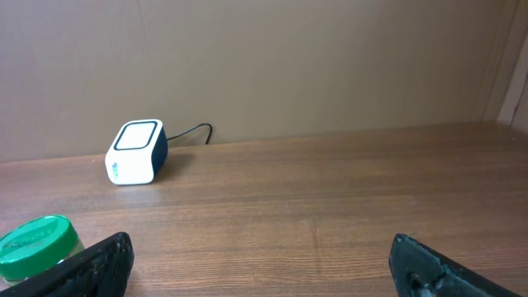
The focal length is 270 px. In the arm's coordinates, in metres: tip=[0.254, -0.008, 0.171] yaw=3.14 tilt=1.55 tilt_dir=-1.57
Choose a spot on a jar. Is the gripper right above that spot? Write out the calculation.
Jar: pixel (37, 246)
Where the gripper would land: below the picture
Gap right in the picture ≈ -0.221 m
Gap up in the picture ≈ 0.113 m
Picture right, in the arm's axes = (cos(yaw), sin(yaw)) = (cos(3.14), sin(3.14)) = (-1.000, 0.002)
Picture up, in the arm's axes = (-sin(yaw), cos(yaw)) = (-0.002, -1.000)
Move = gap right · picture right + gap up · picture up = -0.221 · (-1.000, 0.002) + 0.113 · (-0.002, -1.000) = (0.221, -0.113) m
Target = tip + move = (0.254, -0.008) + (0.221, -0.113) = (0.475, -0.121) m
Distance to move = √(0.221² + (-0.113)²) = 0.248 m
Lined up (within 0.02 m)? 0.248 ≥ 0.02, so no
